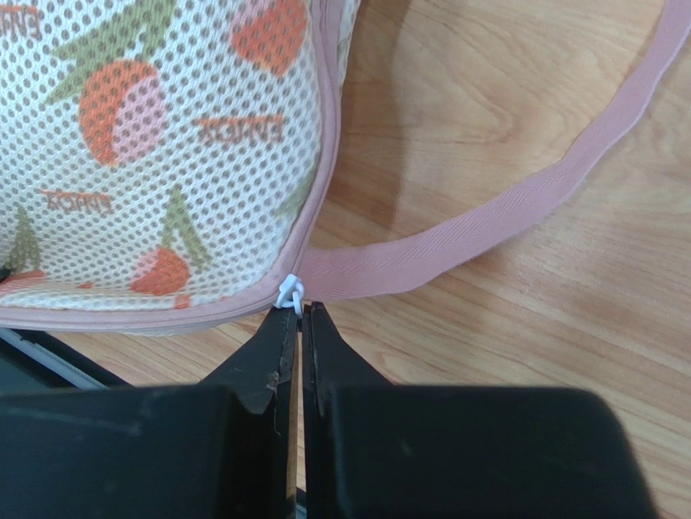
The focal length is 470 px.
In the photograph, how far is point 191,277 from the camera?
0.131m

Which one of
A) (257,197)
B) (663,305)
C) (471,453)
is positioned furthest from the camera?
(663,305)

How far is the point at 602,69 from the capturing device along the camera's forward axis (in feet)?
0.461

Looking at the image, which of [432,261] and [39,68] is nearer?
[39,68]

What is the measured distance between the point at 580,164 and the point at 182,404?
146mm

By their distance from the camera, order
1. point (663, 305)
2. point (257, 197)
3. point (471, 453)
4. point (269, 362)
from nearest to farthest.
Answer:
point (471, 453)
point (269, 362)
point (257, 197)
point (663, 305)

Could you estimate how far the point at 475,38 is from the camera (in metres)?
0.147

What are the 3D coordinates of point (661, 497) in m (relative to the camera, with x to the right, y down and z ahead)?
(0.103, 0.078, 0.161)

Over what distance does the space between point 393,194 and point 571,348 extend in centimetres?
7.8

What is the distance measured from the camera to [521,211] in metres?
0.153

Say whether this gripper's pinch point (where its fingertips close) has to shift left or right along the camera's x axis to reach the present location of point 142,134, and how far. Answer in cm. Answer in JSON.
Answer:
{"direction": "left", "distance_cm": 3.9}

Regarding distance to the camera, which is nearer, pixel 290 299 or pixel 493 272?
pixel 290 299

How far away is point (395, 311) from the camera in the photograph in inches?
6.79

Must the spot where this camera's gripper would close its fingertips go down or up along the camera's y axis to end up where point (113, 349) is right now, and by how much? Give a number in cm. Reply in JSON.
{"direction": "down", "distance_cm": 2.7}

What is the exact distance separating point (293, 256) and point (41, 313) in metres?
0.076

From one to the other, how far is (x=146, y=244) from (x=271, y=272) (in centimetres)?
3.7

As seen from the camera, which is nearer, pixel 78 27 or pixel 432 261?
pixel 78 27

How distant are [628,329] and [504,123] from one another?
0.075m

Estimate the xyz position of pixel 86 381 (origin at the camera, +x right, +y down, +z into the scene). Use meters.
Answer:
(-0.134, 0.063, 0.227)

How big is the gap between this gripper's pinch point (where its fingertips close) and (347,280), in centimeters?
2.8

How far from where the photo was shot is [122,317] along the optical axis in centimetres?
12.4

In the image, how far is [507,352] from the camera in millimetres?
165

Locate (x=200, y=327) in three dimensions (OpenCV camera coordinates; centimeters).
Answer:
(-4.1, 1.9, 12.9)

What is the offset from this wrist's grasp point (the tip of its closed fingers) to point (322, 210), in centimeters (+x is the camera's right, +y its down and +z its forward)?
(0.5, -3.5, 2.4)

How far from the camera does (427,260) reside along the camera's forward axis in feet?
0.535

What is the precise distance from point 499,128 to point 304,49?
70 millimetres

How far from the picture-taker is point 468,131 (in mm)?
153
